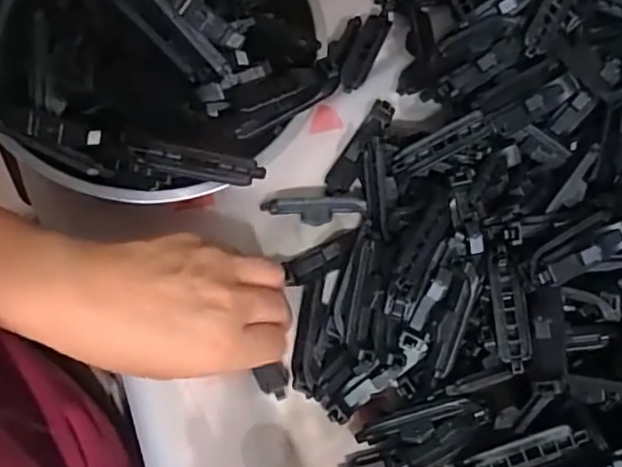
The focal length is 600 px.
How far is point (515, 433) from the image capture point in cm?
33.1

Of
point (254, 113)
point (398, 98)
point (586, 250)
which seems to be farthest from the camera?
point (398, 98)

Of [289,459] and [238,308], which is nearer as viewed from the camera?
[238,308]

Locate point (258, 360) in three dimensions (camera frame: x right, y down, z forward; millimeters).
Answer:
(-27, 65, 313)

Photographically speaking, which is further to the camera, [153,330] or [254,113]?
[254,113]

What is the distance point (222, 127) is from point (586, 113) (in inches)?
9.62

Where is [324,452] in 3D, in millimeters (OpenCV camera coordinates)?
(8, 131, 358)

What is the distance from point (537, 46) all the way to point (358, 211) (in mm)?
161

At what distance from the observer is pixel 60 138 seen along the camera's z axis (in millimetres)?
346

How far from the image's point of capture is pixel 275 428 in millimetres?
357

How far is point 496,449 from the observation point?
0.331m

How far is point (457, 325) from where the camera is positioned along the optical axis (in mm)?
349

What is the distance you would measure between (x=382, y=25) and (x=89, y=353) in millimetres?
304

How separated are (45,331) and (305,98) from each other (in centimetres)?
19.0

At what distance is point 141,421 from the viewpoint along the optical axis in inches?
14.57

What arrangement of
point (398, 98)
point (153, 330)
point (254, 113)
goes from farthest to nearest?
point (398, 98) → point (254, 113) → point (153, 330)

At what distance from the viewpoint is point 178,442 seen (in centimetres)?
36.1

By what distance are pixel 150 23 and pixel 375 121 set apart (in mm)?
163

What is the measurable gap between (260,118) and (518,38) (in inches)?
7.12

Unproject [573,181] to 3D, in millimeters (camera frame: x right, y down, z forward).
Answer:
(167, -33, 376)

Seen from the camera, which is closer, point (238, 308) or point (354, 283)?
point (238, 308)

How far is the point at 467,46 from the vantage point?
396 mm

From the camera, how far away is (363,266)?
364 millimetres
